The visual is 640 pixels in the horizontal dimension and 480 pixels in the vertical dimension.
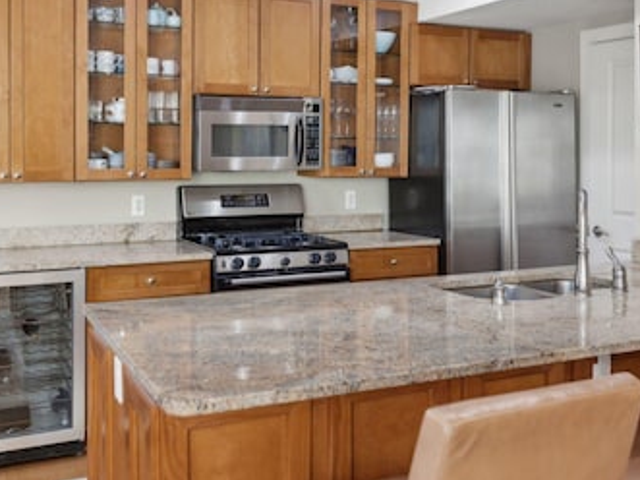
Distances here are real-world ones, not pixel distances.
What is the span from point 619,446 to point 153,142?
3.16 metres

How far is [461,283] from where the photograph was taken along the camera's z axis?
300 centimetres

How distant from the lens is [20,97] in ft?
12.3

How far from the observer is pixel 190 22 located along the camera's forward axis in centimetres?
410

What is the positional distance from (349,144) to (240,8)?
104 cm

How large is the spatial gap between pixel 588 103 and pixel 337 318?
312 cm

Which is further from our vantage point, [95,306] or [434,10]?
[434,10]

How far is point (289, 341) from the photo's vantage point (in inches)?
80.0

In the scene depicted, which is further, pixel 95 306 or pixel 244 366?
pixel 95 306

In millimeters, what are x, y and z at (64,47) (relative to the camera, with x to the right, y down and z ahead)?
(-1291, -973, 3817)

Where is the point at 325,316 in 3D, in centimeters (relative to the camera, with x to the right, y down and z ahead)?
(2, 23, 235)

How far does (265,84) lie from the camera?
435cm

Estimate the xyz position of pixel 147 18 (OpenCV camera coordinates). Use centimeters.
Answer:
(-91, -117, 401)

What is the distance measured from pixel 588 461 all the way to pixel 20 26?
331 centimetres

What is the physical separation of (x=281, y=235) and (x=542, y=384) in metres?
2.42

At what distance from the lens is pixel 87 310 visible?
2421 mm

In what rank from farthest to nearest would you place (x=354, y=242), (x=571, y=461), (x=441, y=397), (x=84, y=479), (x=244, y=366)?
(x=354, y=242)
(x=84, y=479)
(x=441, y=397)
(x=244, y=366)
(x=571, y=461)

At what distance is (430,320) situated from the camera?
2.32m

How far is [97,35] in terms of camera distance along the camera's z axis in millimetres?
3940

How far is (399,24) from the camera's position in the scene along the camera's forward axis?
4.69 meters

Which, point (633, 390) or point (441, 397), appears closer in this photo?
point (633, 390)

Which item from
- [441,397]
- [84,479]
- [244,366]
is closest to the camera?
[244,366]

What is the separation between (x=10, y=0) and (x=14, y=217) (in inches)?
43.9
